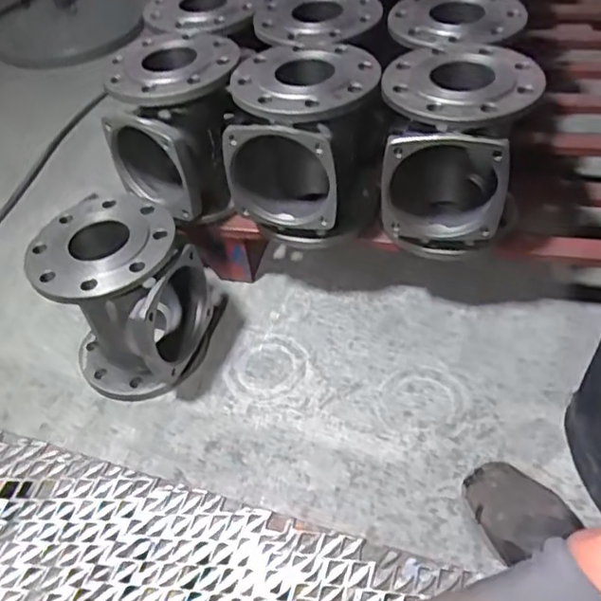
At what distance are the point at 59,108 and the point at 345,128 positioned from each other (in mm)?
820

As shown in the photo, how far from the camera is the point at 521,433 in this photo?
830 millimetres

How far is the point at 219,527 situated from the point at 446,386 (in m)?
0.443

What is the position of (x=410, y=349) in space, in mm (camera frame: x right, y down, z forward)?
(166, 73, 936)

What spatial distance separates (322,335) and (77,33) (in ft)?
4.367

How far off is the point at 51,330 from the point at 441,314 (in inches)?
24.49

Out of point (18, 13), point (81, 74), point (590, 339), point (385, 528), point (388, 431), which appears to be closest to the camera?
point (385, 528)

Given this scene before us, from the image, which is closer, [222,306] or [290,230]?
[290,230]

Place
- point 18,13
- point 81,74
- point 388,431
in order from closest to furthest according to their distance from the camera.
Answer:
point 388,431 < point 81,74 < point 18,13

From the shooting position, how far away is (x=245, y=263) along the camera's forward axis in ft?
3.383

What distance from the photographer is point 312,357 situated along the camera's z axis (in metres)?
0.938

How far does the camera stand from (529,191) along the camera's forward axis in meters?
1.016

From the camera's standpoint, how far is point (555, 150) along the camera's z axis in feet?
3.647

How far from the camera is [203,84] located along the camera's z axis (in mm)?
808

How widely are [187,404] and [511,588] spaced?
26.18 inches

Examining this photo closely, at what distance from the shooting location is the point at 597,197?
0.994 meters

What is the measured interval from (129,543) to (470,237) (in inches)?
22.33

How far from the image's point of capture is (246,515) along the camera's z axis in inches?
21.91

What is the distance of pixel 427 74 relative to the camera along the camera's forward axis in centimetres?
78.8

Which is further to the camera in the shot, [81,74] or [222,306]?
[81,74]

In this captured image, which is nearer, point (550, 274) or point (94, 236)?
point (94, 236)

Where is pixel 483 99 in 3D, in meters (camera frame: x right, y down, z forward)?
(0.217, -0.239, 0.737)

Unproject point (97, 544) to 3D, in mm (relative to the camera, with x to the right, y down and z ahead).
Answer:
(-182, 218, 557)
